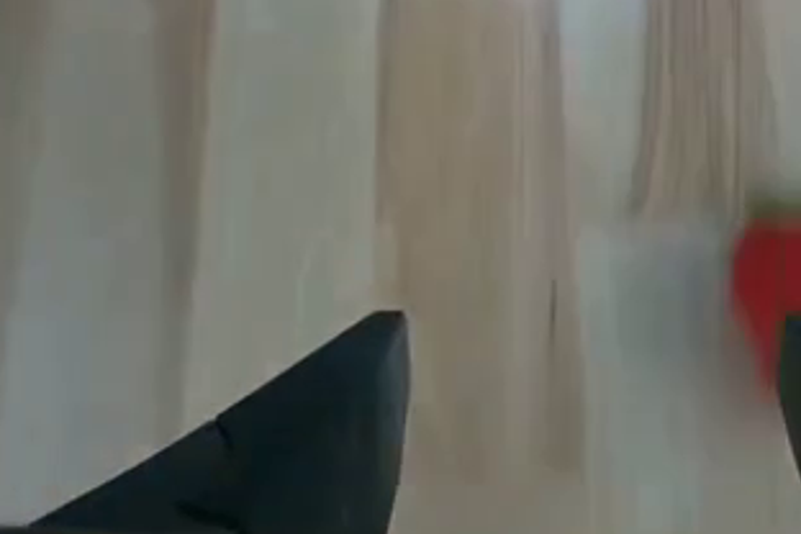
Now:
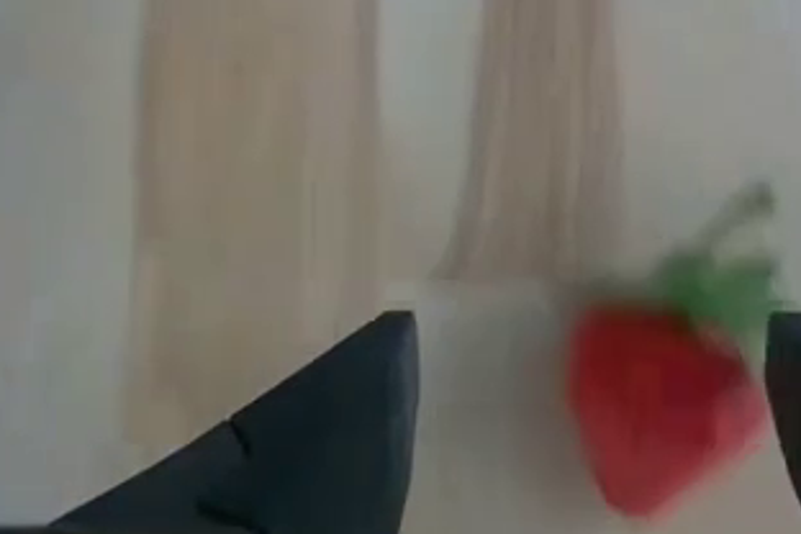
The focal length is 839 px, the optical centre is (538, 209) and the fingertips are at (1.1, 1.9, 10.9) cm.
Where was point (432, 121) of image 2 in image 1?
[608, 110]
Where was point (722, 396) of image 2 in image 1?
out of view
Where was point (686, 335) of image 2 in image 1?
out of view
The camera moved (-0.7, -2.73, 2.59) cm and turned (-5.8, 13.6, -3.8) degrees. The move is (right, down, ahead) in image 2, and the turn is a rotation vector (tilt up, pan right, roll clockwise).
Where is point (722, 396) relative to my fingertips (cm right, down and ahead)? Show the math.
Same point in image 1: out of view, so can't triangulate
Estimated depth ≈ 13.2 cm
Right of the camera = (x - centre x) · depth / focal length = (722 - 538) · 13.2 / 839 = 2.9 cm
Down from the camera = (y - centre y) · depth / focal length = (396 - 209) · 13.2 / 839 = 2.9 cm
From the fingertips = (right, down, depth) - fingertips = (2.9, 2.9, 13.2) - (1.1, 1.9, 10.9) = (1.8, 1.0, 2.3) cm
Between the fingers? no
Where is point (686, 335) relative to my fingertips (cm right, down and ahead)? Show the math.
Same point in image 1: out of view, so can't triangulate
Estimated depth ≈ 13.8 cm
Right of the camera = (x - centre x) · depth / focal length = (686 - 538) · 13.8 / 839 = 2.4 cm
Down from the camera = (y - centre y) · depth / focal length = (335 - 209) · 13.8 / 839 = 2.1 cm
From the fingertips = (right, down, depth) - fingertips = (2.4, 2.1, 13.8) - (1.1, 1.9, 10.9) = (1.3, 0.2, 2.9) cm
Between the fingers? no
